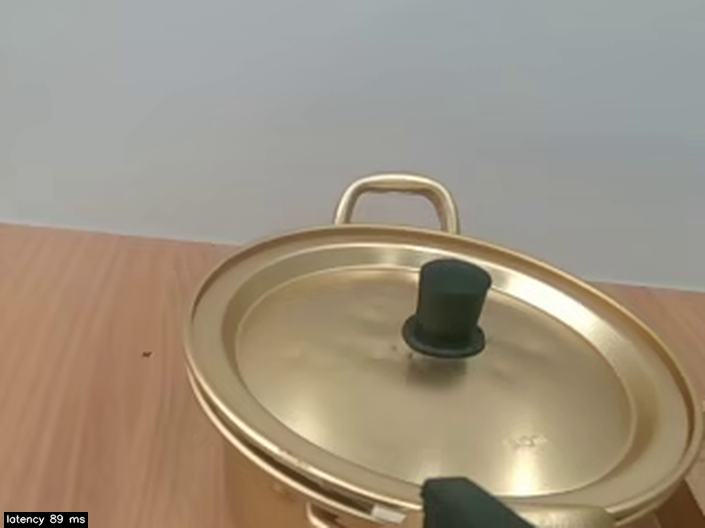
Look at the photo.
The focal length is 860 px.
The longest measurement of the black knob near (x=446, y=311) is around 3.3 centimeters.
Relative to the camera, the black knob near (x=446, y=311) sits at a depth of 26.9 centimeters.
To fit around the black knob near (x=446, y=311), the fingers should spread 2.1 centimeters.
